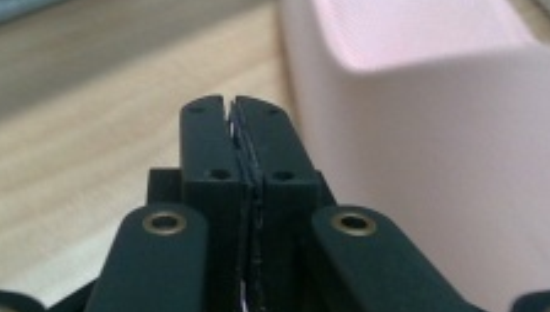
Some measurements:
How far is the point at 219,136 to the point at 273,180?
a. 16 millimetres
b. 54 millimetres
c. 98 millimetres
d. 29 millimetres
a

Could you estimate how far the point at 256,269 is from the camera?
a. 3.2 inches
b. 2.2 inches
a

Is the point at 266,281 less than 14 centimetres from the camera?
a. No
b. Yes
b

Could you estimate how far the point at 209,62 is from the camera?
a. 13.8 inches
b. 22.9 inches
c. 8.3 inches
c

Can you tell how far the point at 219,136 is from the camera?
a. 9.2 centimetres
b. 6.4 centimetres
a

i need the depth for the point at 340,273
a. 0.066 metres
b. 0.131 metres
a

